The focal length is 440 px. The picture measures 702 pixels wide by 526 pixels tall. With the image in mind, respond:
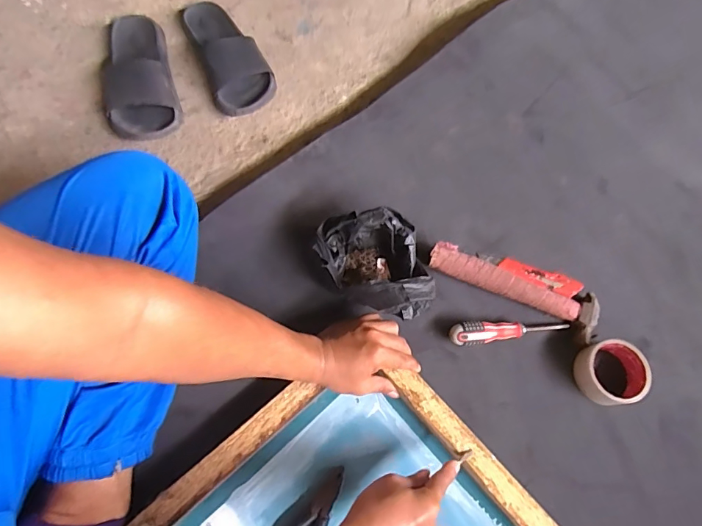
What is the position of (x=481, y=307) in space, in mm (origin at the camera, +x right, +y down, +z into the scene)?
(200, 67, 649)

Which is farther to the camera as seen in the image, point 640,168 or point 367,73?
point 367,73

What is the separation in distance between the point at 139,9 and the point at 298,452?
85.8cm

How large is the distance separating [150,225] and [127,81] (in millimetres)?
346

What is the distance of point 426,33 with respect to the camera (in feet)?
2.970

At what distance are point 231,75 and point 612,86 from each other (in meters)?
0.693

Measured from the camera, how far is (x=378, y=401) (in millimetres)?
602

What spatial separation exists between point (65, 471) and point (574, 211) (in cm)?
77.4

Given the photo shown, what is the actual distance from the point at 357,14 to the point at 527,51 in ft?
1.175

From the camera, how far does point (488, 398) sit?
609 millimetres

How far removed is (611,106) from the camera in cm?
76.0

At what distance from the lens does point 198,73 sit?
32.70 inches

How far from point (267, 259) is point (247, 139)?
0.819ft

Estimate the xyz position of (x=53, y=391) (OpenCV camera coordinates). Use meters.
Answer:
(-0.318, 0.139, 0.493)

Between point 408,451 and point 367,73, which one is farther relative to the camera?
point 367,73

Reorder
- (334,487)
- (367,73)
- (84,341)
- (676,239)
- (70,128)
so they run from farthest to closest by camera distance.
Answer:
(367,73), (70,128), (676,239), (334,487), (84,341)

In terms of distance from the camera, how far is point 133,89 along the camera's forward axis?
0.727m

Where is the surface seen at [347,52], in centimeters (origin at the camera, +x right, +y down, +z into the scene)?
(-0.5, -41.5, 86.3)

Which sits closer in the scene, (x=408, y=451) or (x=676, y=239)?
(x=408, y=451)

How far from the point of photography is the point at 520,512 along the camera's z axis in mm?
520

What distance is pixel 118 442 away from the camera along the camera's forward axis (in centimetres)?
51.6

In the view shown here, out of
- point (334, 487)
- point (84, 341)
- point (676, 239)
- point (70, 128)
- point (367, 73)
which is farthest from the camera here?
point (367, 73)

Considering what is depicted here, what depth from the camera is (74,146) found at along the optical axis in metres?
0.753
